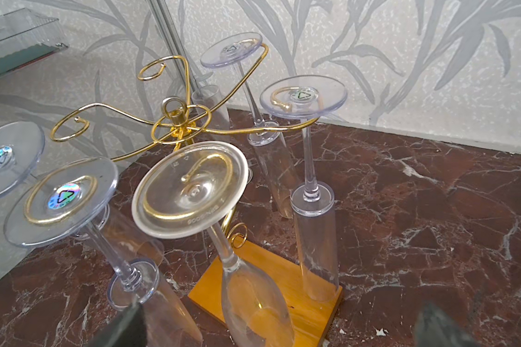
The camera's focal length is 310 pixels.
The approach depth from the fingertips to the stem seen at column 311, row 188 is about 7.7in.
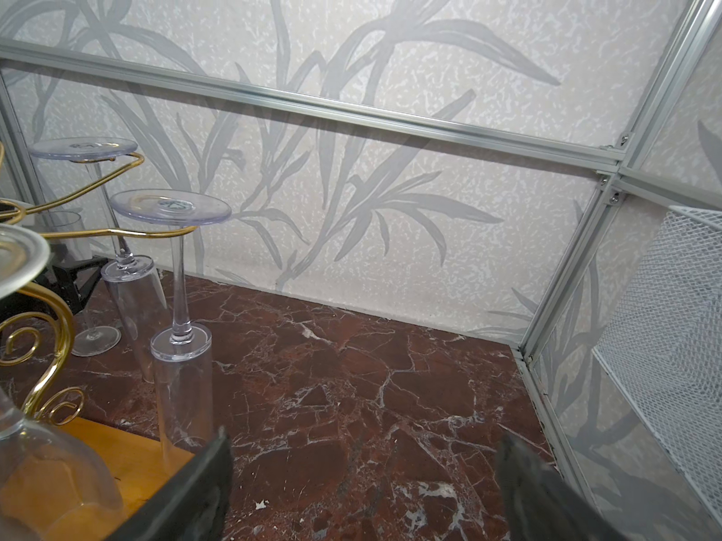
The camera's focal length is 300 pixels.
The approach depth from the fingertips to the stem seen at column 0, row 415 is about 1.5in.
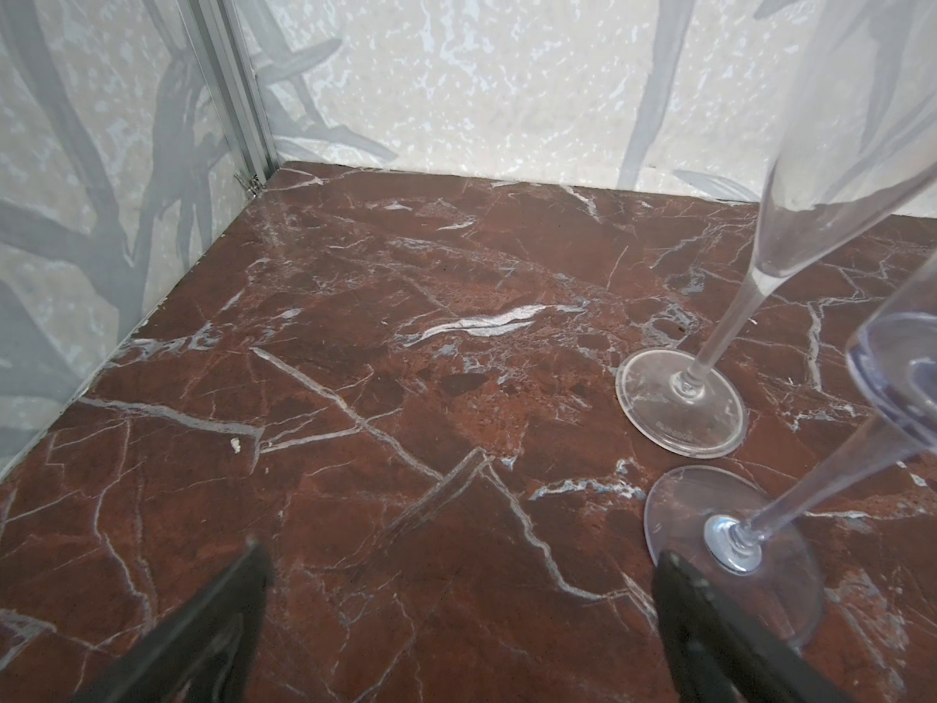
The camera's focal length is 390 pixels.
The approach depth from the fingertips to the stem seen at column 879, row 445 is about 0.7in.
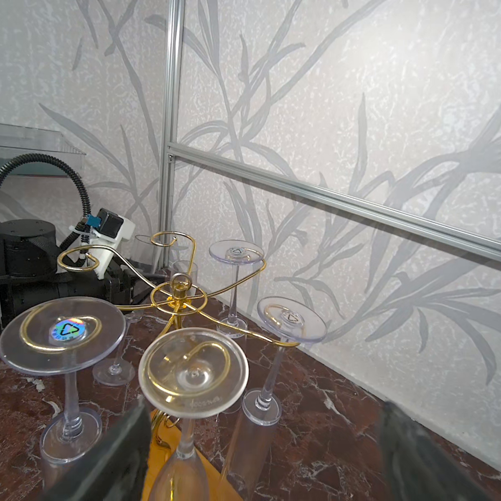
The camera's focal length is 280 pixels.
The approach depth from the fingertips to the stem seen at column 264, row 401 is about 5.8in.
